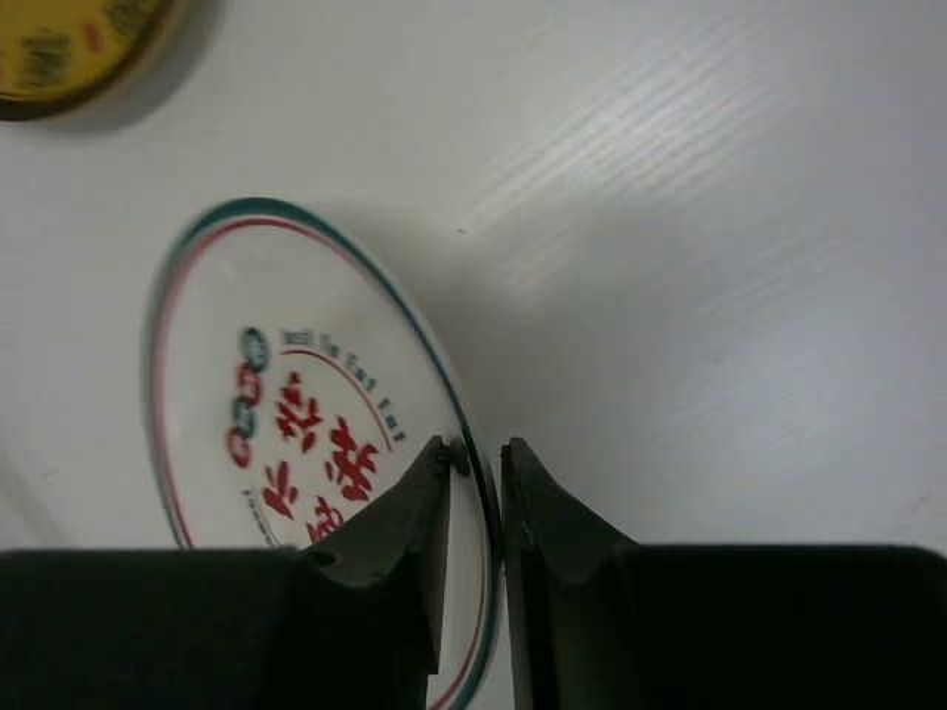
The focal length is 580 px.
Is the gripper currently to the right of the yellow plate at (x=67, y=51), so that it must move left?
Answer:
yes
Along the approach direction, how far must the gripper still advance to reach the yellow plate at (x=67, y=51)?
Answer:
0.126 meters
